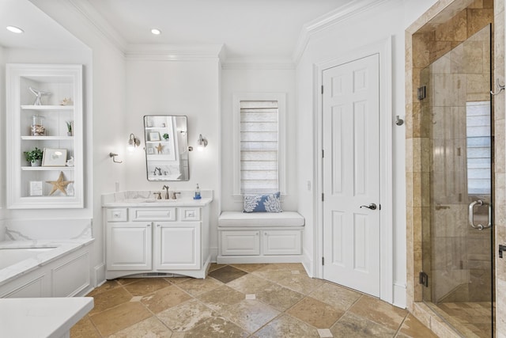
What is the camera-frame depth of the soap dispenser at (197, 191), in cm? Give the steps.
Edges: (198, 183), (195, 199)
Actual span across the line of sight ≈ 22.6 cm
Span in the image = sqrt((198 - 195)^2 + (199 - 183)^2) = 16 px
Focal length ≈ 250 px
Distance from the camera = focal length * actual span / span in the image = 250 * 22.6 / 16 = 353.1 cm
